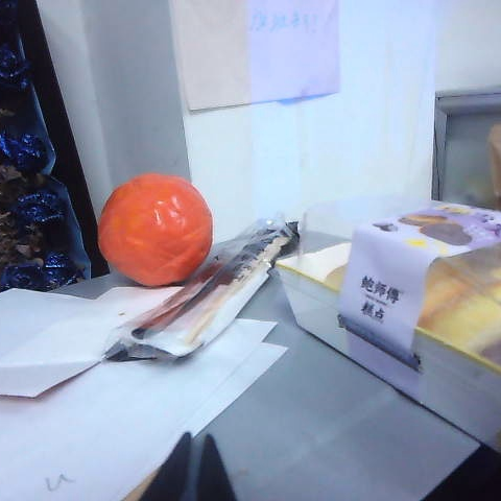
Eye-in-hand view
If the orange ball seen at <158, 229> switched sides relative to the gripper, would it end up on the camera's left?
A) no
B) yes
Answer:
A
To keep clear of the orange ball seen at <158, 229>, which way should the gripper head, right or left, from the camera's view?
A) right
B) left
Answer:
A
